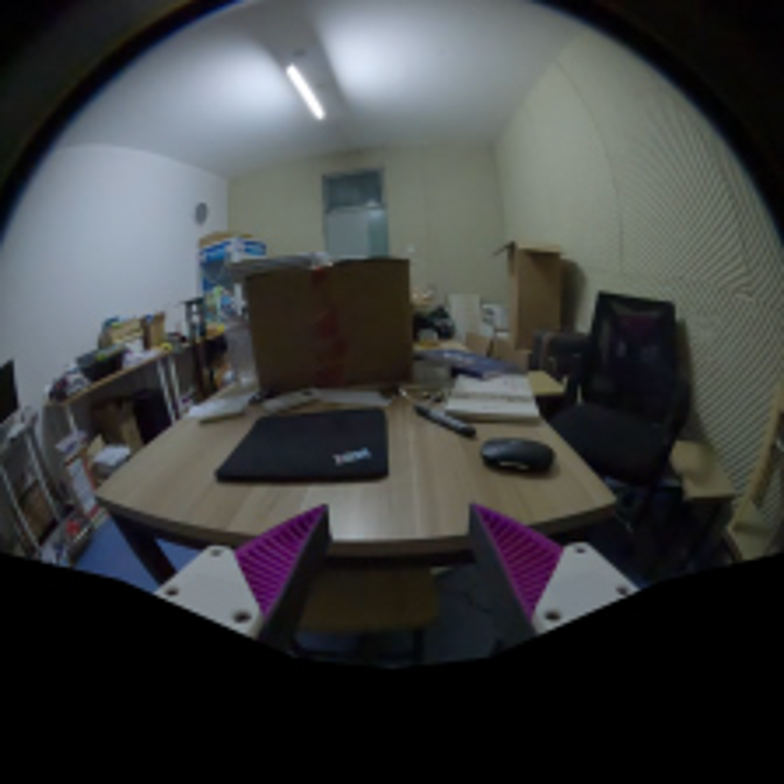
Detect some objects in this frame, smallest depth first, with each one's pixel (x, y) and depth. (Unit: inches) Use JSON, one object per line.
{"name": "black computer mouse", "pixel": [512, 453], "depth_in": 14.7}
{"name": "wooden stool", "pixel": [344, 600], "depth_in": 17.8}
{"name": "open notebook", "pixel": [505, 397], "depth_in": 22.8}
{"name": "brown cardboard box", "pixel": [348, 323], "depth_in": 28.5}
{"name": "purple book", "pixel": [463, 362], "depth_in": 31.3}
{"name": "black office chair", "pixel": [631, 411], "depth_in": 40.1}
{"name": "brown cardboard box", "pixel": [533, 271], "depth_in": 76.5}
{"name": "brown cardboard box", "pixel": [152, 327], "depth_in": 78.1}
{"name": "brown cardboard box", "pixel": [502, 348], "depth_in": 97.9}

